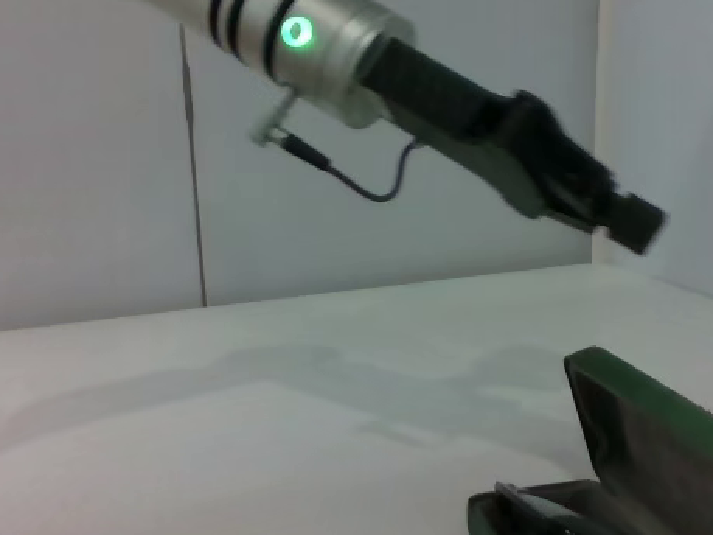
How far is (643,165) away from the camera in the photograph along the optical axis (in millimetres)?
840

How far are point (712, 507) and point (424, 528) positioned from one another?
0.472ft

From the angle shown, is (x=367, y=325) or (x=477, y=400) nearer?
(x=477, y=400)

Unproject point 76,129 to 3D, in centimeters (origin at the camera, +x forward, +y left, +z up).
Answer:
(74.5, 21.6, 10.7)

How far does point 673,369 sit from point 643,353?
3.6cm

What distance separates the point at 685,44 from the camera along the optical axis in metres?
0.767

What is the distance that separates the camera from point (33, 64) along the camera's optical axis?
0.723 m

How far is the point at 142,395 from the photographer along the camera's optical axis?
1.983 feet

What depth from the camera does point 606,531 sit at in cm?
37.4

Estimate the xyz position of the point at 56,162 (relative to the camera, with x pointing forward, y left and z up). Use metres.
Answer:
(0.747, 0.232, 0.082)

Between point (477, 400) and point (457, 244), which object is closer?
point (477, 400)

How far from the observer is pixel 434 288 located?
85.2cm

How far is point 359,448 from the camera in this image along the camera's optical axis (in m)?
0.521

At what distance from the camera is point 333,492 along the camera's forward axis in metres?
0.472

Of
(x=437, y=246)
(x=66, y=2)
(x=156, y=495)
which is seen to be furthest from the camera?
(x=437, y=246)

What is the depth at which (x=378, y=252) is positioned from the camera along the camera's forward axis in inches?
33.85

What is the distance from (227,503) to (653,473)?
0.673 feet

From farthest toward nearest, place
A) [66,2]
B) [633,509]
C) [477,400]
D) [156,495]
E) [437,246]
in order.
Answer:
1. [437,246]
2. [66,2]
3. [477,400]
4. [156,495]
5. [633,509]

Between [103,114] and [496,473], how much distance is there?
0.438m

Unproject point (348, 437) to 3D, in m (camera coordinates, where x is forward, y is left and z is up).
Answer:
(0.535, 0.004, -0.096)

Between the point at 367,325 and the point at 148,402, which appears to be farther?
the point at 367,325

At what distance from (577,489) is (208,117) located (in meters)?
0.469

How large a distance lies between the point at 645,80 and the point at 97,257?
49.3cm
